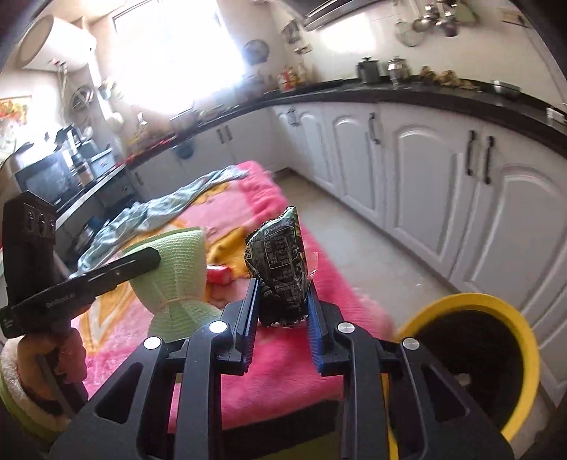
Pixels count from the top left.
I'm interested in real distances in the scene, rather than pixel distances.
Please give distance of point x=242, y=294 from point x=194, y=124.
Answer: 170.2 cm.
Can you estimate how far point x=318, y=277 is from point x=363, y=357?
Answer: 22.5 cm.
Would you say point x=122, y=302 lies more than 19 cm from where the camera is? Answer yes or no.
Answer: Yes.
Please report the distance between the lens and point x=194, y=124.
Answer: 152.9 cm.
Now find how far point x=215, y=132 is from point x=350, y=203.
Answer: 118.5 cm.
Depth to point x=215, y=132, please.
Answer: 155.9 cm.
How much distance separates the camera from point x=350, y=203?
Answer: 118.0 cm.
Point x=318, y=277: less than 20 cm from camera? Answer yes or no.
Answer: No.
